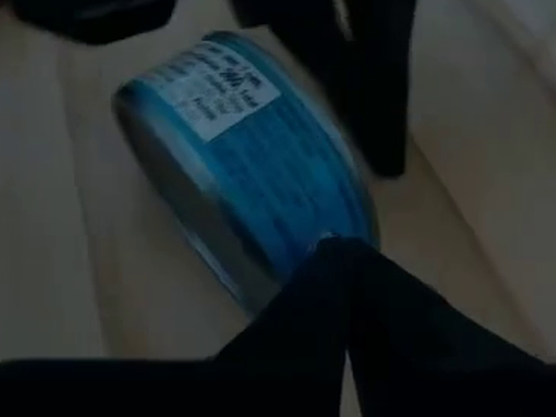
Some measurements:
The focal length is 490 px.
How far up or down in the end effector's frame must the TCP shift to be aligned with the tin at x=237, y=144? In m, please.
up: 0.023
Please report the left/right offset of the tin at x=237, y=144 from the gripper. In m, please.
left: 0.024
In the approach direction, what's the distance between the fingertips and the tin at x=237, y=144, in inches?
0.3
